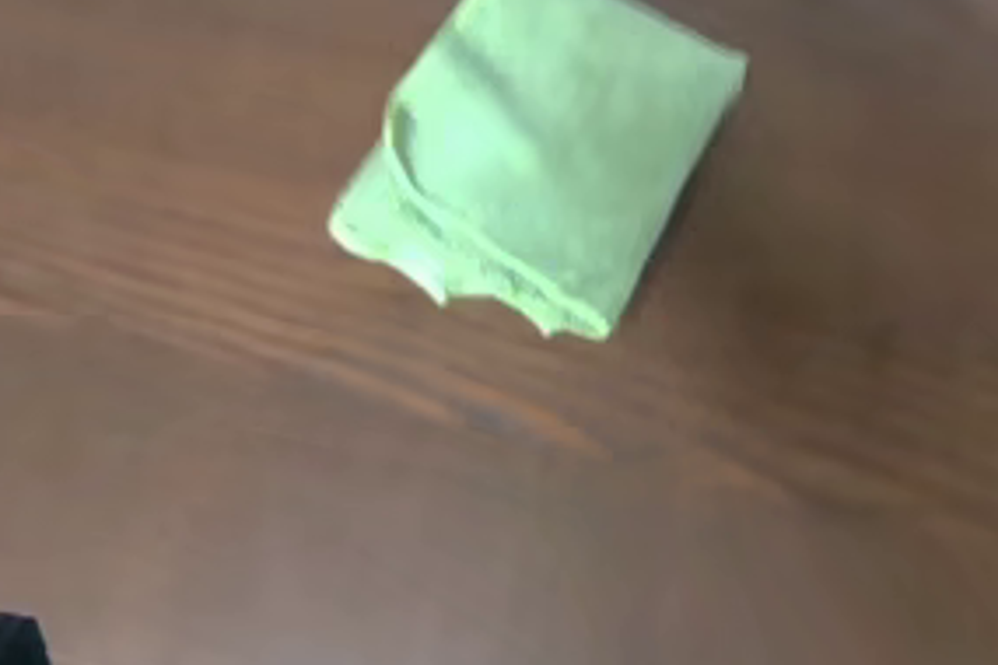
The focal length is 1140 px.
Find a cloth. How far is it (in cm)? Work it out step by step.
Location: (562, 99)
Opposite edges: (404, 80), (668, 218)
Span in the image = sqrt((668 - 404)^2 + (218 - 80)^2) = 298 px
True span ≈ 11.4 cm
Distance = focal length * true span / span in the image = 1140 * 11.4 / 298 = 43.6 cm
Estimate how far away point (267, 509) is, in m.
0.434
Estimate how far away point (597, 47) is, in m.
0.463
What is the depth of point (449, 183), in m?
0.426
